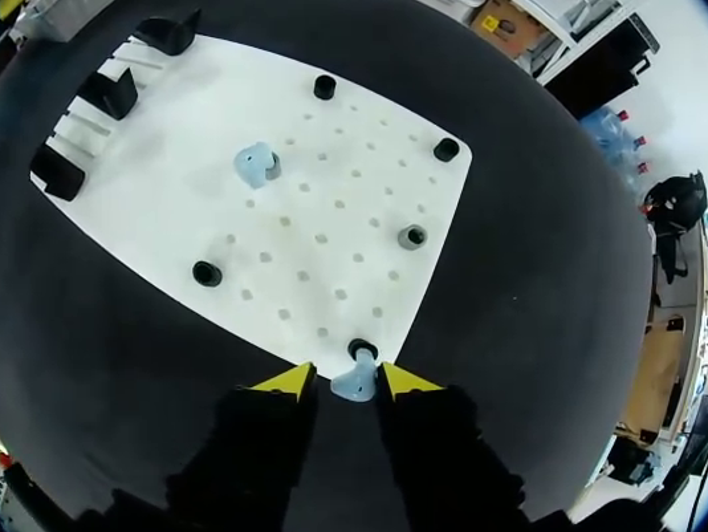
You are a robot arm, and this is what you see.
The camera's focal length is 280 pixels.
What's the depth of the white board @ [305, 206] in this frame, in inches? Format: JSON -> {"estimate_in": 5.3}
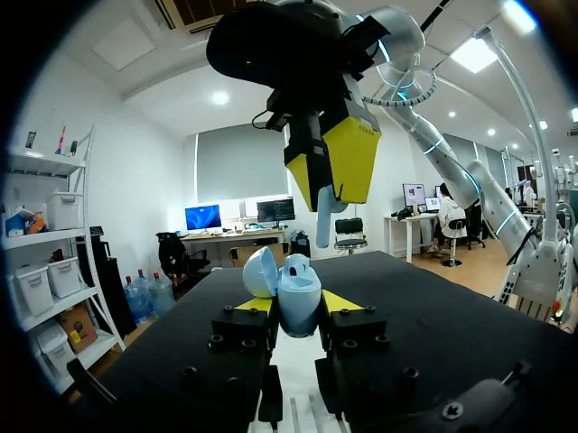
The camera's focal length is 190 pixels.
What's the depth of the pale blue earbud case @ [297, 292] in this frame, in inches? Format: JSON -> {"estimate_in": 3.6}
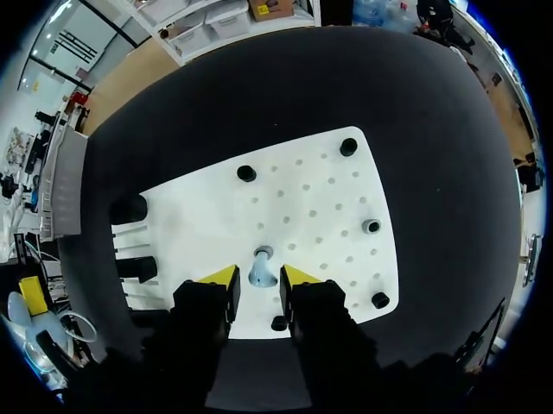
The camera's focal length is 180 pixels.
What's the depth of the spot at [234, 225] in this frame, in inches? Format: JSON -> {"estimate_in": 5.5}
